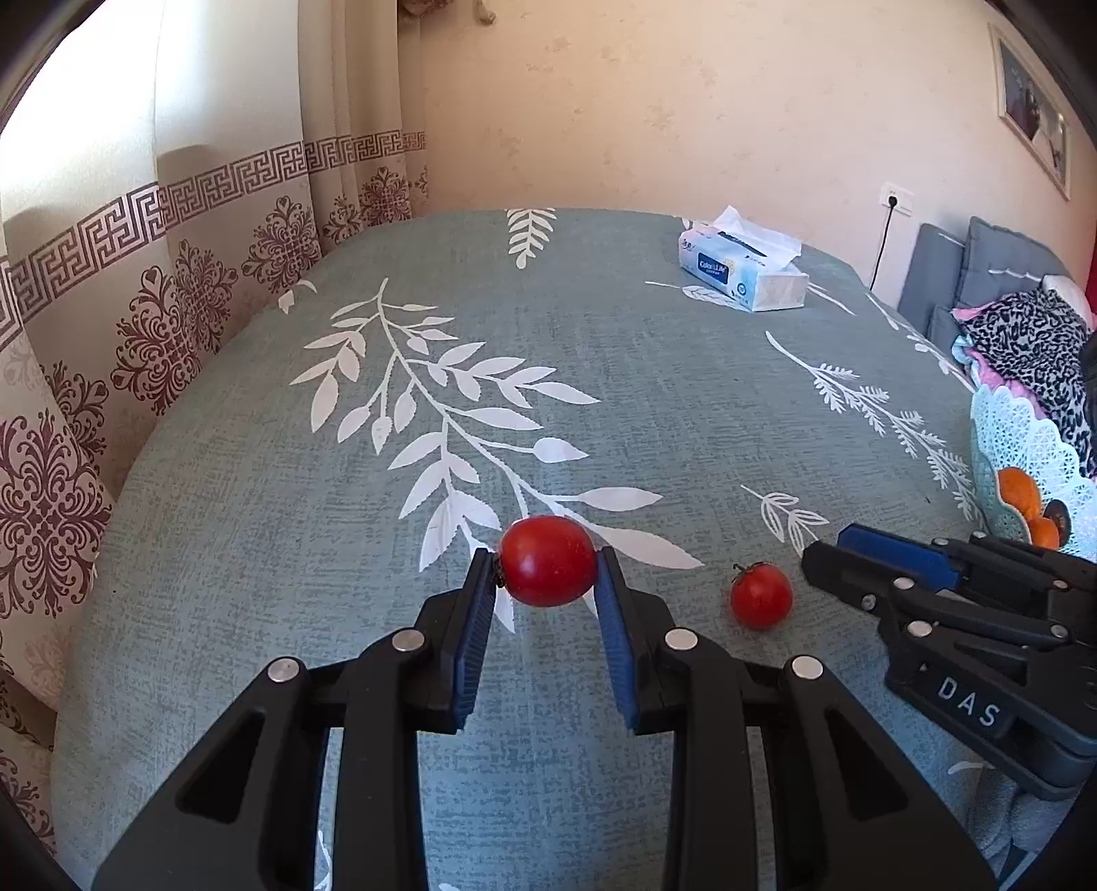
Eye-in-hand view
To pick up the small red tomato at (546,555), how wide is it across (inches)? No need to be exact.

1 inch.

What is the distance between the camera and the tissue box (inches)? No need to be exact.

15 inches.

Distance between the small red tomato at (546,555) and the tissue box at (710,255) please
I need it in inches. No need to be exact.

16 inches.

